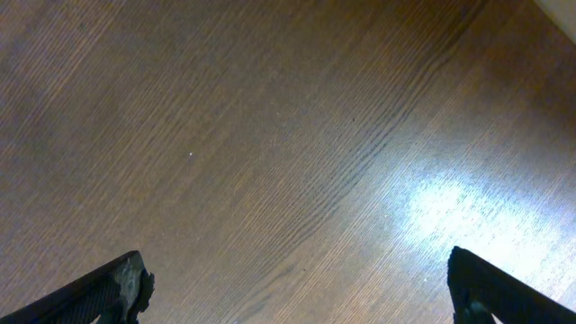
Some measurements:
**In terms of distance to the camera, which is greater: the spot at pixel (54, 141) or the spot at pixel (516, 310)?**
The spot at pixel (54, 141).

